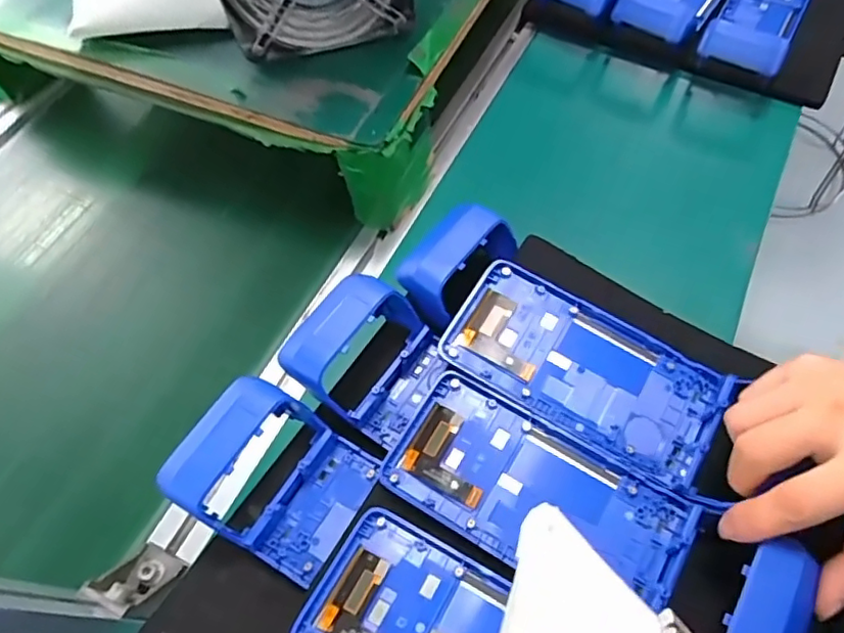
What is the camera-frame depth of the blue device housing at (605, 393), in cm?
36.7
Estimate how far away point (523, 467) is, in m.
0.33
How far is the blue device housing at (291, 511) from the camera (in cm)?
34.7
